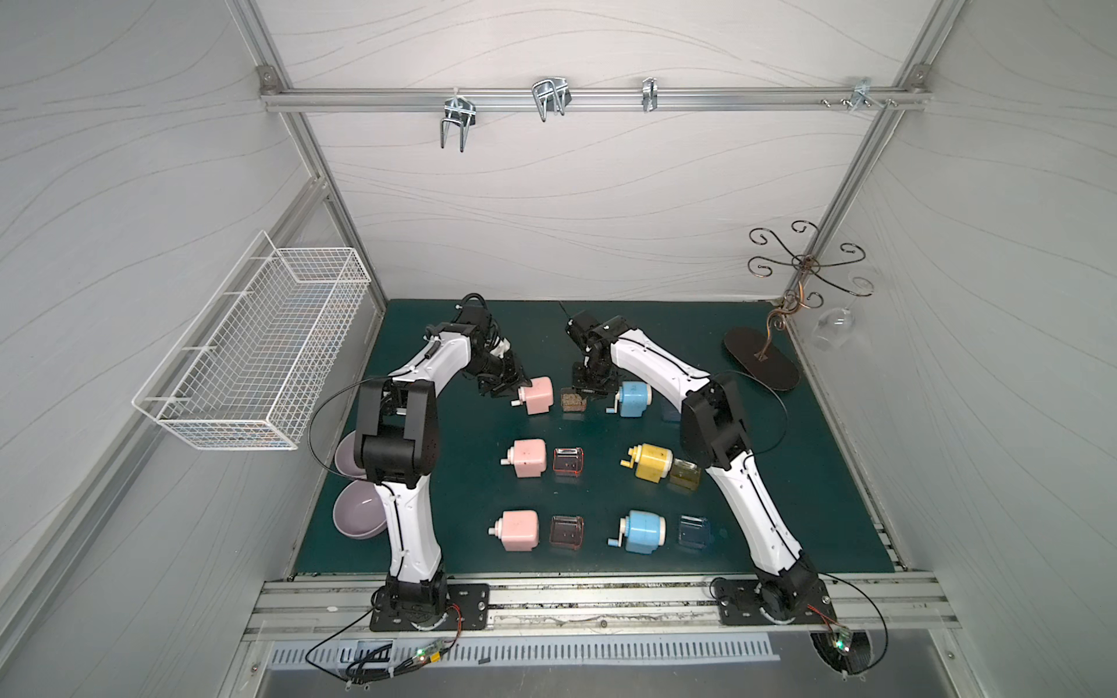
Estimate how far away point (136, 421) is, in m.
0.54
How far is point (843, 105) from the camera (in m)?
0.80
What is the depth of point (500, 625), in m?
0.74
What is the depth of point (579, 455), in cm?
92.6
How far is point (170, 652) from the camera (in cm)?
59.3
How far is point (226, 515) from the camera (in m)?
0.69
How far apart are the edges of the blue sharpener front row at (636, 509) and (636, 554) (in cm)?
7.9
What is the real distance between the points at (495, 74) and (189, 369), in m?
0.70
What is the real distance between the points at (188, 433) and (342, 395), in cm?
24.1
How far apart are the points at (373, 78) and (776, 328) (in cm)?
100.2
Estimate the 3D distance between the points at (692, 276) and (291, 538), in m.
1.13
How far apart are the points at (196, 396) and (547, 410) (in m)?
0.62
